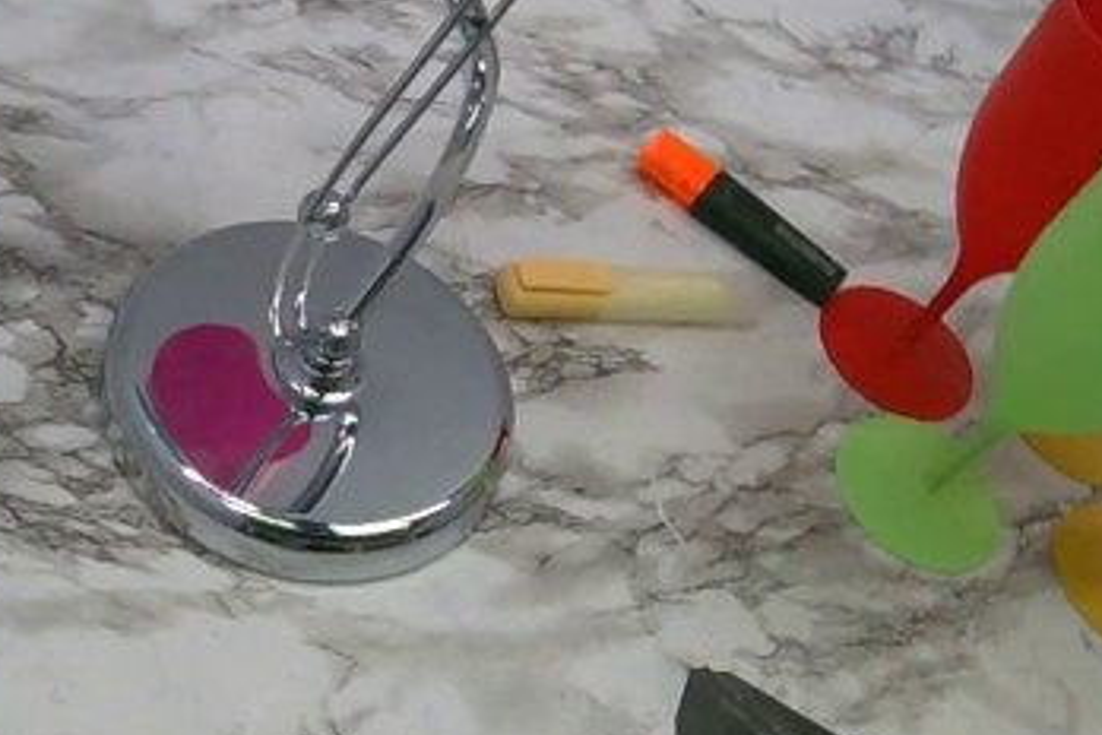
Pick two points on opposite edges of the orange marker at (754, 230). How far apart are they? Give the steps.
Physical size ≈ 10.4 cm
Endpoints: (650, 146), (833, 293)
Apparent size = √((833 - 650)² + (293 - 146)²) = 235 px
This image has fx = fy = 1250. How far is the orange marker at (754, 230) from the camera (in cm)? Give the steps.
Depth = focal length · physical size / apparent size = 1250 · 10.4 / 235 = 55.3 cm
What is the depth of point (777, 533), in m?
0.475
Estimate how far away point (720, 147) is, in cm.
59.1
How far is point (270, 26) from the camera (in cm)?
55.2
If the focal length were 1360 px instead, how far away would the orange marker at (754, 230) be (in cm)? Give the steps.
Depth = focal length · physical size / apparent size = 1360 · 10.4 / 235 = 60.2 cm
